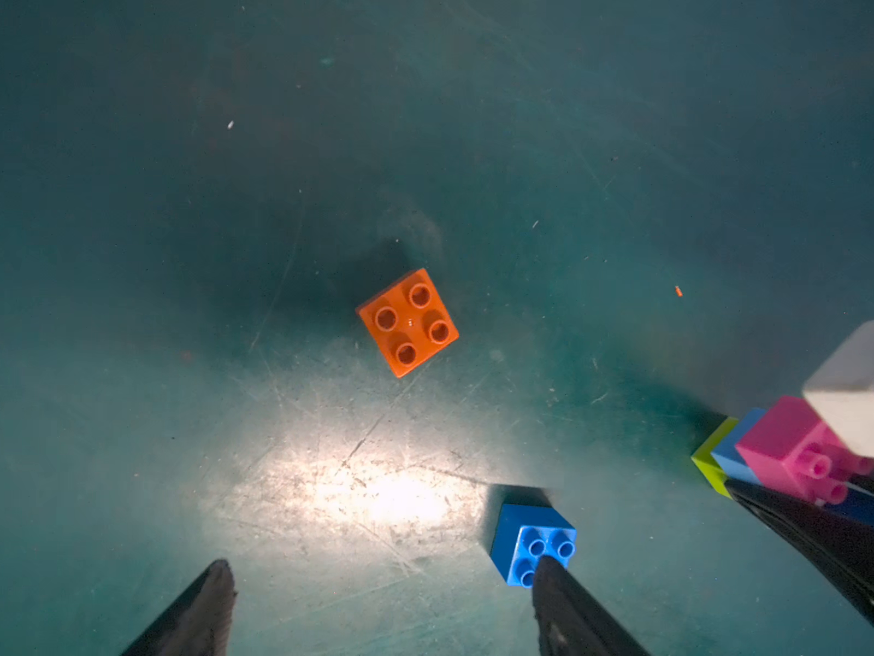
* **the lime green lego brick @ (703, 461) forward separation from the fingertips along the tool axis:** 0.091 m
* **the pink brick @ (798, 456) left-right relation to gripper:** right
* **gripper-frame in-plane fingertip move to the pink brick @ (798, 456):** right: 0.180 m / down: 0.023 m
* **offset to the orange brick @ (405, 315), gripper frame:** right: 0.009 m / up: 0.030 m / forward: 0.077 m
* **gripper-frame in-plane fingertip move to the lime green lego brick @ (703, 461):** right: 0.177 m / down: 0.056 m
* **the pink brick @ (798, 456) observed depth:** 0.158 m
